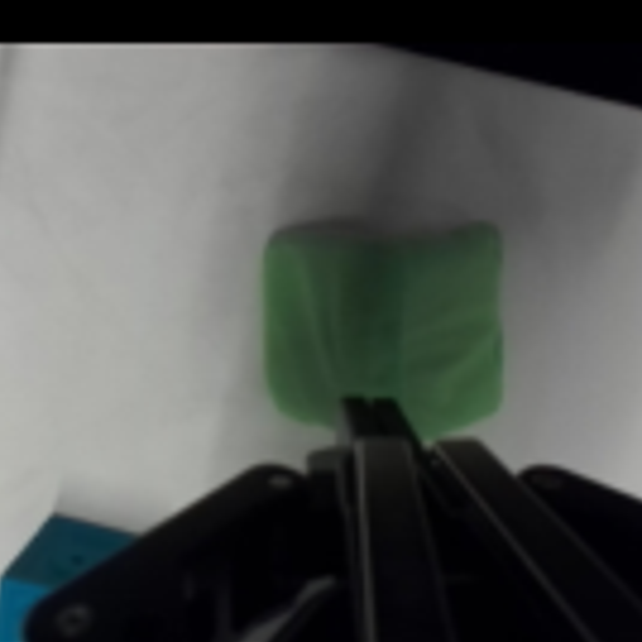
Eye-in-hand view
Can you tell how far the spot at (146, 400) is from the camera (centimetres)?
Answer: I'd say 25.8 centimeters.
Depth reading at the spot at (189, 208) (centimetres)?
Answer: 24.8 centimeters from the camera.
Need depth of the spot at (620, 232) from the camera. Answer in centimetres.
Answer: About 25.9 centimeters from the camera.
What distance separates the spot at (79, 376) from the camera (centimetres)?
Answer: Maybe 25.5 centimeters.
